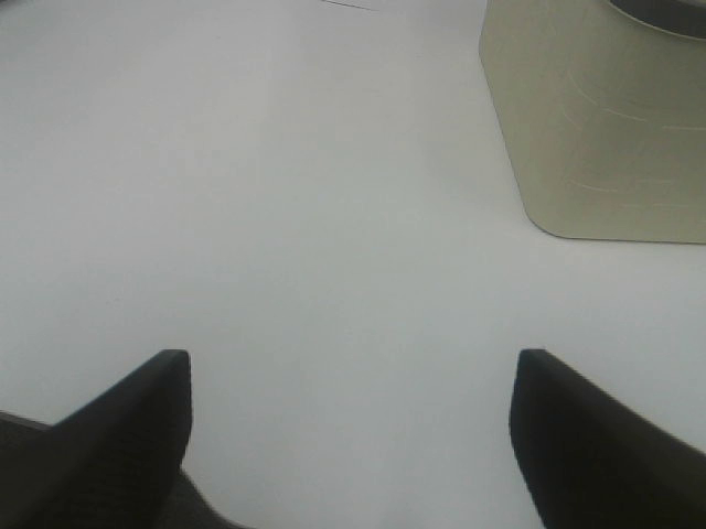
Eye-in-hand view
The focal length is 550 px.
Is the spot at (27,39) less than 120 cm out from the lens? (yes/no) yes
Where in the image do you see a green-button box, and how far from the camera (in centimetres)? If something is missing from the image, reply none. none
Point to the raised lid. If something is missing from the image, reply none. none
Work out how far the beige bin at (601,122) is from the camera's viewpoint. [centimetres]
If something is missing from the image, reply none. roughly 37.4 cm
